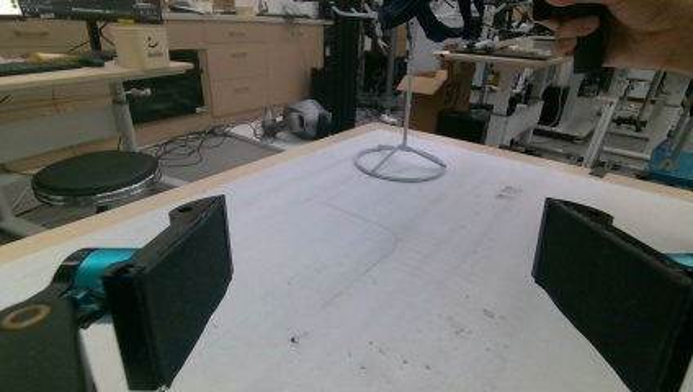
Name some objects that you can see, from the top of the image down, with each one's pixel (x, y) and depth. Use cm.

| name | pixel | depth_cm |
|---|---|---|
| beige box | [138, 46] | 132.5 |
| wooden drawer cabinet | [224, 61] | 268.1 |
| cardboard box | [448, 87] | 224.4 |
| wooden drawer cabinet | [236, 95] | 283.9 |
| black round stool | [100, 180] | 97.4 |

